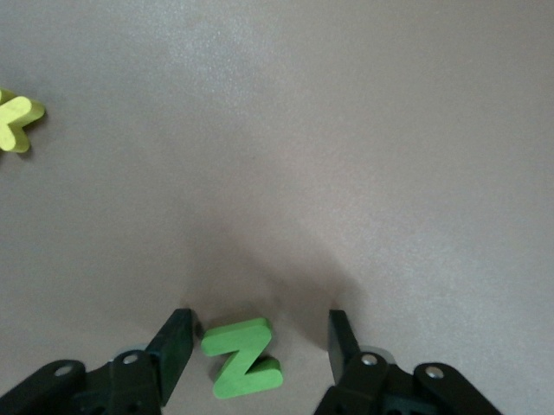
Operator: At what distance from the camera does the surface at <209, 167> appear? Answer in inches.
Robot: 5.8 inches
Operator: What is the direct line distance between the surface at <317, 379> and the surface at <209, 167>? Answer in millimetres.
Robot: 108 millimetres
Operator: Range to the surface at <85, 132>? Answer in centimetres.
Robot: 14.7 centimetres
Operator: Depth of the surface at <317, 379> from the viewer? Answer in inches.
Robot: 6.0 inches
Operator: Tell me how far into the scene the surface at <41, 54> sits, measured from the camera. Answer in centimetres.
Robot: 14.5 centimetres
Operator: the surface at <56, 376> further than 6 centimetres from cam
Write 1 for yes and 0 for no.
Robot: 1
